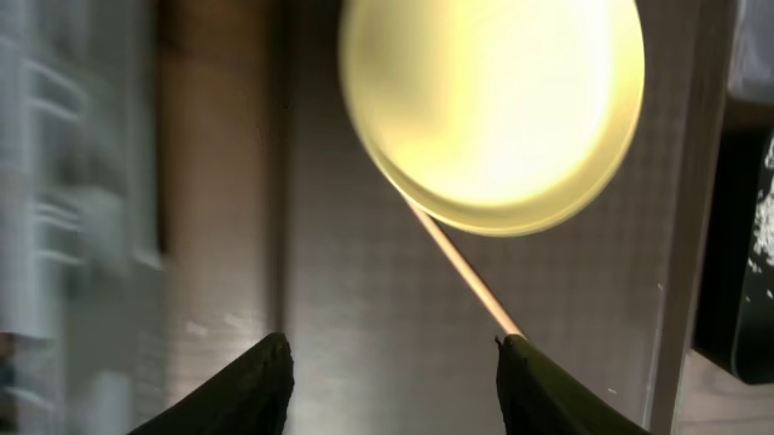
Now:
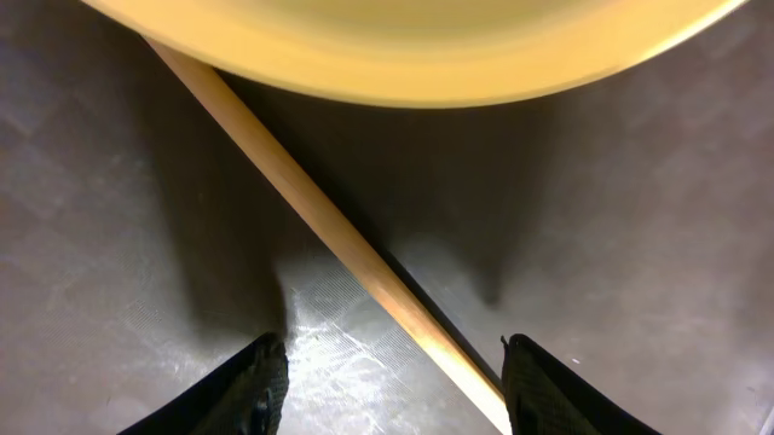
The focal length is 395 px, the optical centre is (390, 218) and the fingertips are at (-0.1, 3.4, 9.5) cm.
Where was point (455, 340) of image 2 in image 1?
[502, 306]
